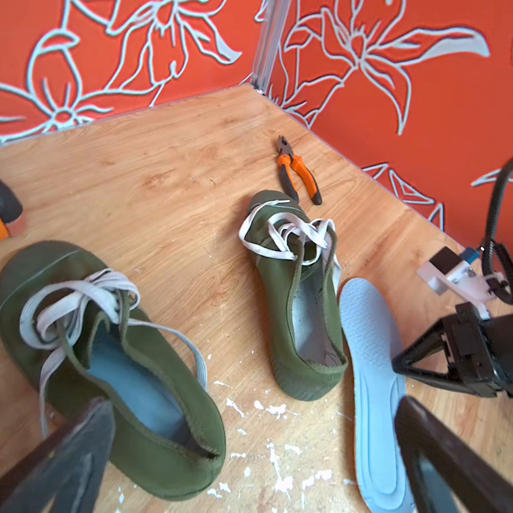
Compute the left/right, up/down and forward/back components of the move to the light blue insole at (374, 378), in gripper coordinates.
13.8 cm to the right, then 18.0 cm down, then 16.5 cm forward
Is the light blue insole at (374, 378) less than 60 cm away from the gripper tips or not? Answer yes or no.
Yes
